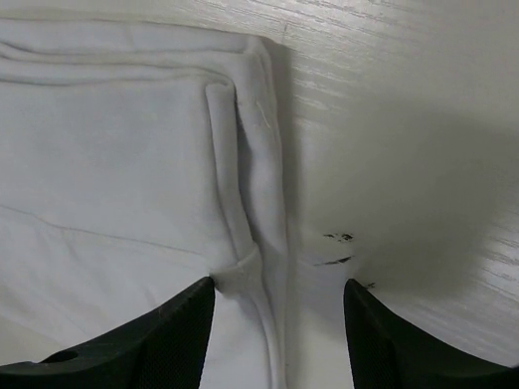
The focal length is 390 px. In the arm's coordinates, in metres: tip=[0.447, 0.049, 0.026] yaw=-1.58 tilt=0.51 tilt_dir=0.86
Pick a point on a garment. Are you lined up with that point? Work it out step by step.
Garment: pixel (123, 159)
Where the gripper would land: (289, 272)
Gap right in the image ≈ -0.069 m
Gap up in the image ≈ 0.041 m
Image right, in the arm's axes = (cos(yaw), sin(yaw)) = (cos(-1.58), sin(-1.58)) = (-0.009, -1.000)
Image up, in the arm's axes = (-sin(yaw), cos(yaw)) = (1.000, -0.009)
Move = gap right · image right + gap up · image up = -0.069 · (-0.009, -1.000) + 0.041 · (1.000, -0.009) = (0.042, 0.069) m
New position = tip + move = (0.447, 0.049) + (0.042, 0.069) = (0.489, 0.118) m
Distance to move = √(0.042² + 0.069²) = 0.081 m
Lined up (within 0.02 m)? 0.081 ≥ 0.02, so no
